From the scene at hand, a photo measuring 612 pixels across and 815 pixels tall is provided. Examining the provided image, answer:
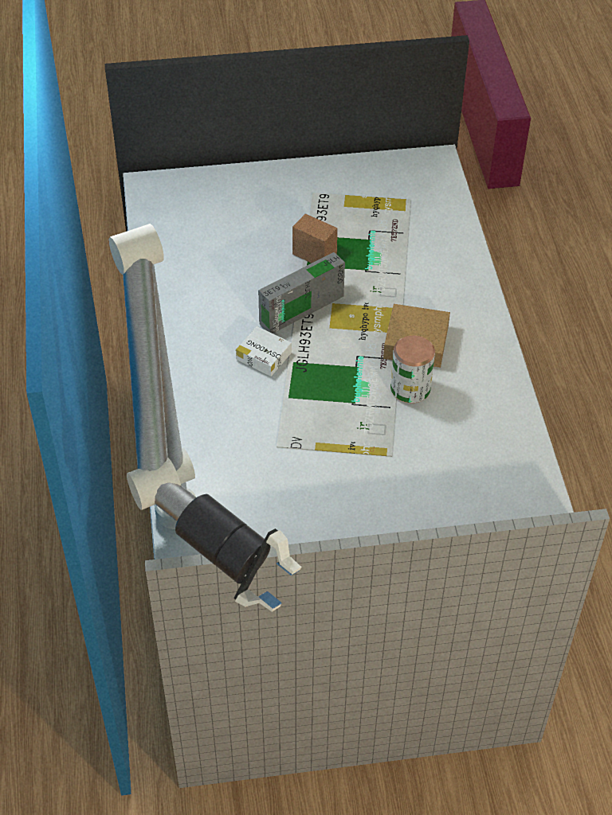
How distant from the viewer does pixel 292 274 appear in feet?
8.40

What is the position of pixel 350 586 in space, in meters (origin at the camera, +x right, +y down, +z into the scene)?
(0.072, 0.294, 2.222)

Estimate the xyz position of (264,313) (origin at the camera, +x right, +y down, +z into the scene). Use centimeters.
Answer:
(-7.7, -17.8, 256.0)

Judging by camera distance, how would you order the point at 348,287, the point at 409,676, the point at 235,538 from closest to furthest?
1. the point at 235,538
2. the point at 409,676
3. the point at 348,287

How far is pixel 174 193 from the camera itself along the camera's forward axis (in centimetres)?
285.2

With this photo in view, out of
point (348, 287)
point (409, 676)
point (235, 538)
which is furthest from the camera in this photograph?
point (348, 287)

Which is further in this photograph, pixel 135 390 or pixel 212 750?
pixel 212 750

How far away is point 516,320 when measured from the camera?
11.619 feet

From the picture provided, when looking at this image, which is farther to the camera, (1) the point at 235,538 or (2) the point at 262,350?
(2) the point at 262,350

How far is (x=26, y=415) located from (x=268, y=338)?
1005mm

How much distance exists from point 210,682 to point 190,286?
776 mm

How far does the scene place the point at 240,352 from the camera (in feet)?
8.29

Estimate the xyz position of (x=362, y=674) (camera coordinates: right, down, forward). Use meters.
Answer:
(0.103, 0.483, 2.457)

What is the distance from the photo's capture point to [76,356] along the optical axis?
2.43 meters

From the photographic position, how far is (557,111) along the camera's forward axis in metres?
4.10

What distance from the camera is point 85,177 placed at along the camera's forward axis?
3891mm

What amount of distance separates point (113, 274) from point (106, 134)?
1.940ft

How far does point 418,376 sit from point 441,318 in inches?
7.43

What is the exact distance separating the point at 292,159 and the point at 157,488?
1258 mm

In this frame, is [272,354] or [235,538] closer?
[235,538]

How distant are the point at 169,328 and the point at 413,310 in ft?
1.53

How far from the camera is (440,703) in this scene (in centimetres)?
258.6

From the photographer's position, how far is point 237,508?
7.656ft
